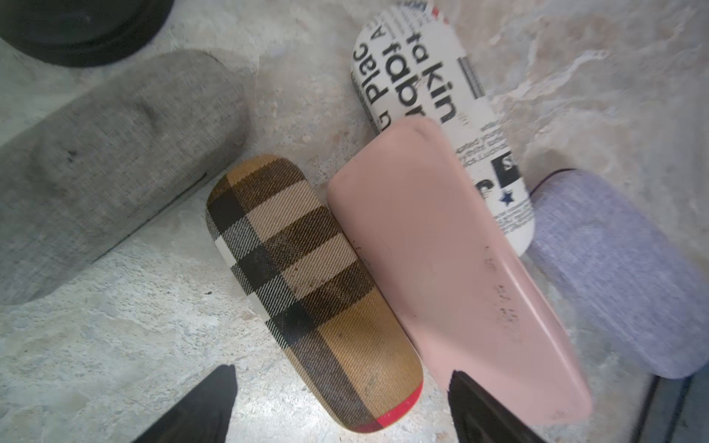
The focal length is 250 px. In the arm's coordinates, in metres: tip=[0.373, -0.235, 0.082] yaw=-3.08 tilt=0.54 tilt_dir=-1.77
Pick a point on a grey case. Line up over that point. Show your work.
Grey case: at (107, 169)
Going straight down, the gripper lands at: (335, 339)
Offset right in the image ≈ -0.109 m
Offset up in the image ≈ 0.081 m
Image right, in the arm's axes = (cos(yaw), sin(yaw)) = (cos(-3.08), sin(-3.08)) = (-0.998, -0.062)
Image up, in the arm's axes = (-sin(yaw), cos(yaw)) = (0.062, -0.998)
Move = offset right * image right + offset up * image up = -0.109 * (-0.998, -0.062) + 0.081 * (0.062, -0.998) = (0.114, -0.074) m
Target = tip + move = (0.373, -0.235) + (0.114, -0.074) = (0.487, -0.309) m
Length of the move = sqrt(0.114^2 + (-0.074)^2) = 0.136 m
Already lined up (within 0.02 m)? 0.136 >= 0.02, so no
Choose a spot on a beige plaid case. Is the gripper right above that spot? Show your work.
Beige plaid case: at (315, 291)
Going straight down, the gripper lands at: (335, 339)
Offset right in the image ≈ -0.010 m
Offset up in the image ≈ 0.024 m
Image right, in the arm's axes = (cos(yaw), sin(yaw)) = (cos(-3.08), sin(-3.08)) = (-0.998, -0.062)
Image up, in the arm's axes = (-sin(yaw), cos(yaw)) = (0.062, -0.998)
Move = offset right * image right + offset up * image up = -0.010 * (-0.998, -0.062) + 0.024 * (0.062, -0.998) = (0.011, -0.023) m
Target = tip + move = (0.373, -0.235) + (0.011, -0.023) = (0.384, -0.258) m
Length of the move = sqrt(0.011^2 + (-0.023)^2) = 0.025 m
Lined up (within 0.02 m)? 0.025 >= 0.02, so no
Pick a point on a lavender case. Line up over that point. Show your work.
Lavender case: at (621, 276)
Going straight down, the gripper lands at: (335, 339)
Offset right in the image ≈ 0.187 m
Offset up in the image ≈ 0.028 m
Image right, in the arm's axes = (cos(yaw), sin(yaw)) = (cos(-3.08), sin(-3.08)) = (-0.998, -0.062)
Image up, in the arm's axes = (-sin(yaw), cos(yaw)) = (0.062, -0.998)
Move = offset right * image right + offset up * image up = 0.187 * (-0.998, -0.062) + 0.028 * (0.062, -0.998) = (-0.185, -0.040) m
Target = tip + move = (0.373, -0.235) + (-0.185, -0.040) = (0.188, -0.275) m
Length of the move = sqrt((-0.185)^2 + (-0.040)^2) = 0.189 m
Already lined up (within 0.02 m)? 0.189 >= 0.02, so no
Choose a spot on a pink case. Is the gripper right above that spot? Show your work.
Pink case: at (452, 276)
Going straight down, the gripper lands at: (335, 339)
Offset right in the image ≈ 0.058 m
Offset up in the image ≈ 0.031 m
Image right, in the arm's axes = (cos(yaw), sin(yaw)) = (cos(-3.08), sin(-3.08)) = (-0.998, -0.062)
Image up, in the arm's axes = (-sin(yaw), cos(yaw)) = (0.062, -0.998)
Move = offset right * image right + offset up * image up = 0.058 * (-0.998, -0.062) + 0.031 * (0.062, -0.998) = (-0.056, -0.035) m
Target = tip + move = (0.373, -0.235) + (-0.056, -0.035) = (0.317, -0.270) m
Length of the move = sqrt((-0.056)^2 + (-0.035)^2) = 0.066 m
Lined up (within 0.02 m)? 0.066 >= 0.02, so no
